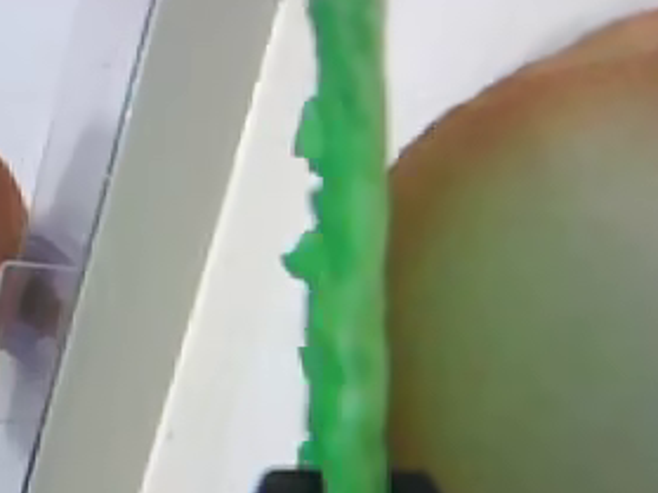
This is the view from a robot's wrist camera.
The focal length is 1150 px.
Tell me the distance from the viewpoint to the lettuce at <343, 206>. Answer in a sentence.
Along the camera's viewing axis, the lettuce at <343, 206> is 11.9 cm out.
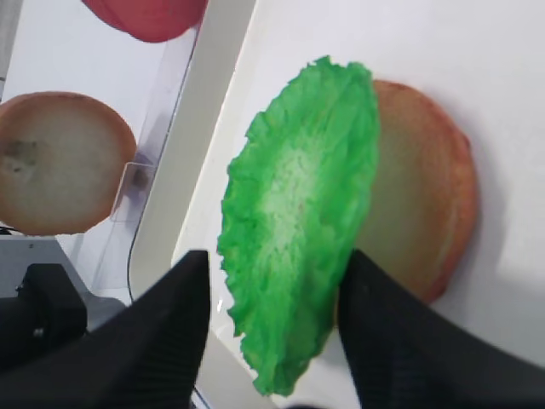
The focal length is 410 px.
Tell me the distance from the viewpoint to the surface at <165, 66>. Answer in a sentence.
Along the camera's viewing axis, the surface at <165, 66> is 29.6 cm out.
